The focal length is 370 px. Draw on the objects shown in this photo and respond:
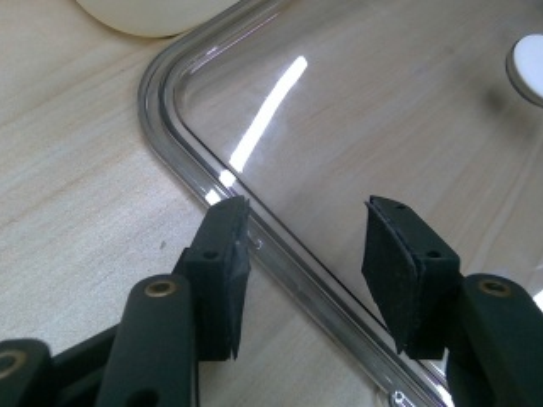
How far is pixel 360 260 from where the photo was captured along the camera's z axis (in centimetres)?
12.3

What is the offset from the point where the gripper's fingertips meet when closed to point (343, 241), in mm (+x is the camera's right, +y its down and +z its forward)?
(14, 6, 12)

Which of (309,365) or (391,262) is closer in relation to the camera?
(391,262)

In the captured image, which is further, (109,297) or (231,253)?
(109,297)

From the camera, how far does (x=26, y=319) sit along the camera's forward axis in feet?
0.291

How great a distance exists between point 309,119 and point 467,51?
115mm

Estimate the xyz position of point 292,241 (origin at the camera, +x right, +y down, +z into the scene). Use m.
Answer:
(0.007, 0.012, 0.119)

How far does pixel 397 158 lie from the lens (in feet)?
0.483

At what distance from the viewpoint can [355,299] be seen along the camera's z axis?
0.384ft

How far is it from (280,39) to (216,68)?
0.035m

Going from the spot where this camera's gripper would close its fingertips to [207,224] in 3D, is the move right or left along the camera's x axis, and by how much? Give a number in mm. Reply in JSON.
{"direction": "left", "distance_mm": 24}

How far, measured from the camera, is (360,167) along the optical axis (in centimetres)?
14.0

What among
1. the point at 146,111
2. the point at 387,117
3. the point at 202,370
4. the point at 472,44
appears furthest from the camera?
the point at 472,44

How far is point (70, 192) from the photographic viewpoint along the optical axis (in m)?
0.104

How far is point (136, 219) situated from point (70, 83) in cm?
5.2

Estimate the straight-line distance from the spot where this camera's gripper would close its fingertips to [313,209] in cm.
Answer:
1.5

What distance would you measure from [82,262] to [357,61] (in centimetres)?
13.6

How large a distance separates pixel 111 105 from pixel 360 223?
9.3 cm

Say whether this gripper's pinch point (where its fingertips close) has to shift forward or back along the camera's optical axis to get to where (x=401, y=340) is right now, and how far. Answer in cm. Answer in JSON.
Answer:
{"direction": "back", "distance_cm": 3.6}

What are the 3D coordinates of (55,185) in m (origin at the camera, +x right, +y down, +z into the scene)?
(-0.062, -0.005, 0.104)

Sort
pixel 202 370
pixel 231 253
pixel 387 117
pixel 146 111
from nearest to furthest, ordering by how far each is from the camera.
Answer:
pixel 231 253 < pixel 202 370 < pixel 146 111 < pixel 387 117

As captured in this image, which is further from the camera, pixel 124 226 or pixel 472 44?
pixel 472 44

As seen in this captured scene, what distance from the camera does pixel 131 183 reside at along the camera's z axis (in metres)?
0.111

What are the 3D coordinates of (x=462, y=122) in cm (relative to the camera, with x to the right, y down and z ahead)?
(8.8, -3.7, 16.9)

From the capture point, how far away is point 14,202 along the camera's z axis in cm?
9.9

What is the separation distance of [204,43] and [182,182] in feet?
0.199

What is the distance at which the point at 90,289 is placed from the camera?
96 millimetres
